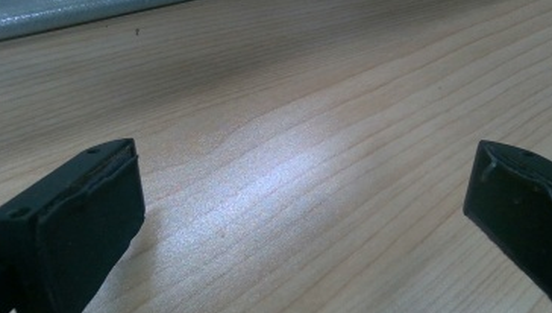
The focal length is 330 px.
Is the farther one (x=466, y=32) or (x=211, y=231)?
(x=466, y=32)

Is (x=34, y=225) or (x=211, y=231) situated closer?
(x=34, y=225)

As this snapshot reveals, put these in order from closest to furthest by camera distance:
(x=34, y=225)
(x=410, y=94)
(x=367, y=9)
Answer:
(x=34, y=225), (x=410, y=94), (x=367, y=9)

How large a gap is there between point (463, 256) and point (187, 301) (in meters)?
0.104

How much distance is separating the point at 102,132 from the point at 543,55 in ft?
0.825

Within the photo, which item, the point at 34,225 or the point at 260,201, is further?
the point at 260,201

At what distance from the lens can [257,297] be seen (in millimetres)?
107

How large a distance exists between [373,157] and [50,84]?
133mm

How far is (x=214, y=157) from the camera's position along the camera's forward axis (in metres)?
0.127

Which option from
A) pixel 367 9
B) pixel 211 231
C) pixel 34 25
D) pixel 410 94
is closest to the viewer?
pixel 211 231

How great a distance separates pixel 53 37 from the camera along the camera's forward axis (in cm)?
13.8

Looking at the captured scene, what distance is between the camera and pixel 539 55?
200 mm

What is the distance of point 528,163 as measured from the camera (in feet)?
0.238

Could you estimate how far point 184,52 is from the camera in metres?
0.148

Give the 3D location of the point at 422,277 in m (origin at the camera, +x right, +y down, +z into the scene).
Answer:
(0.054, 0.045, 0.120)

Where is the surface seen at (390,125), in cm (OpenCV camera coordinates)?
(5.3, -1.4, 15.1)

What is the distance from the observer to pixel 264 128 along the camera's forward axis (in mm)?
137

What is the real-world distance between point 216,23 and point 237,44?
16 mm

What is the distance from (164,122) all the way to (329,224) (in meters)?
0.075

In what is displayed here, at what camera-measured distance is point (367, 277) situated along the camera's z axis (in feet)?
0.382

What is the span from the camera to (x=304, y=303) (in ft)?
0.357

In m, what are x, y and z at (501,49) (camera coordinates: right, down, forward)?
(0.137, -0.065, 0.195)
